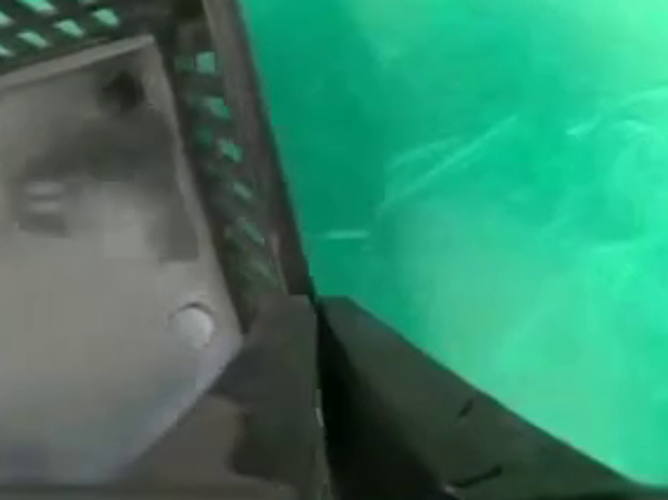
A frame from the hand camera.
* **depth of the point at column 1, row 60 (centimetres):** 13.7
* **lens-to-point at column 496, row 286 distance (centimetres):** 15.3
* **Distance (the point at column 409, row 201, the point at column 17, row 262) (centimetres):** 8.2
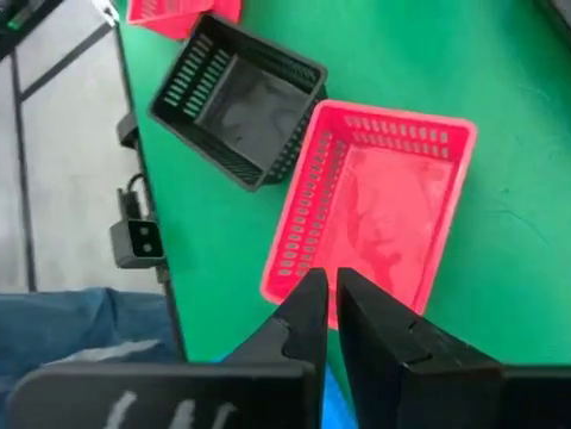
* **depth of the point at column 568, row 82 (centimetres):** 26.2
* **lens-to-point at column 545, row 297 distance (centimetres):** 25.3
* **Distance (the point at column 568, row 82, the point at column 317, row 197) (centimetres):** 19.2
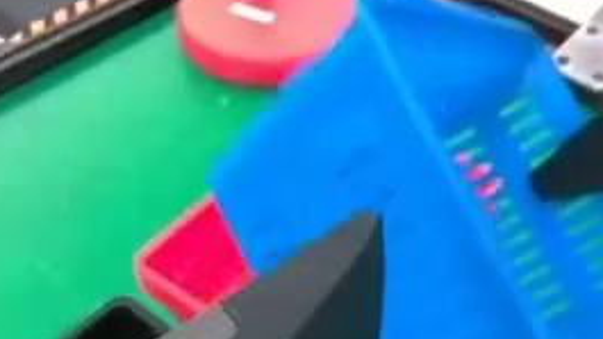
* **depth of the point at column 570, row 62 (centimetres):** 52.5
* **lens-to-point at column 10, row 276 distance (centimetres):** 43.8
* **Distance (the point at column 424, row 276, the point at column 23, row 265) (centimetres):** 34.3
